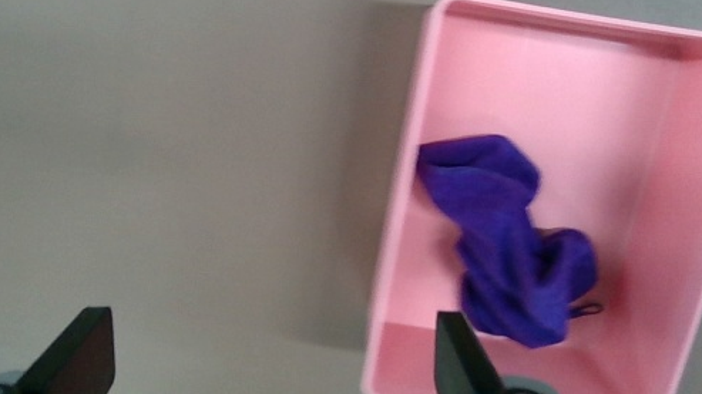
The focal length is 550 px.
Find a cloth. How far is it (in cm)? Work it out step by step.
Pixel: (506, 243)
Edge pixels: (479, 135), (550, 344)
Size in the image = √((550 - 479)² + (344 - 135)²) = 221 px
Physical size ≈ 19.5 cm
Depth = focal length × physical size / size in the image = 550 × 19.5 / 221 = 48.5 cm
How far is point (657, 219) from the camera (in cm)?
47.0
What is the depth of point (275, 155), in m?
0.499
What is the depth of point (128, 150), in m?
0.502
